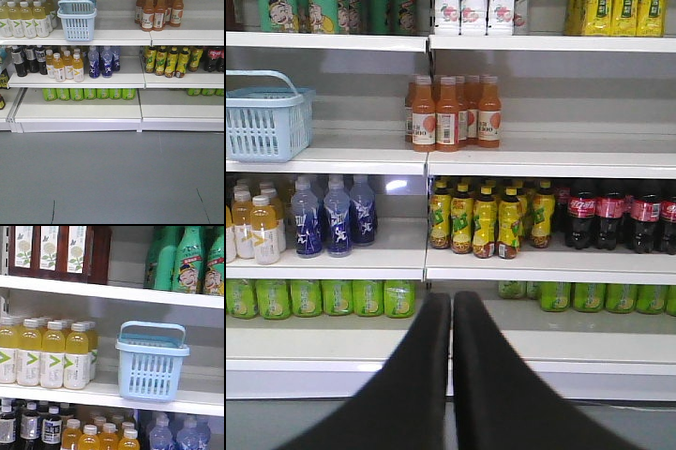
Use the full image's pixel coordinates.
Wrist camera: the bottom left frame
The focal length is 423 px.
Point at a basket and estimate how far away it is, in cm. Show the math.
Pixel: (150, 377)
Endpoints: (118, 359), (182, 364)
Span in pixels = √((182 - 118)² + (364 - 359)²) = 64 px
Real span ≈ 16.8 cm
Distance from the camera = focal length · real span / span in pixels = 423 · 16.8 / 64 = 111.0 cm
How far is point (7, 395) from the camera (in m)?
1.149
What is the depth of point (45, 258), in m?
1.099
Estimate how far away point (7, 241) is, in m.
1.421
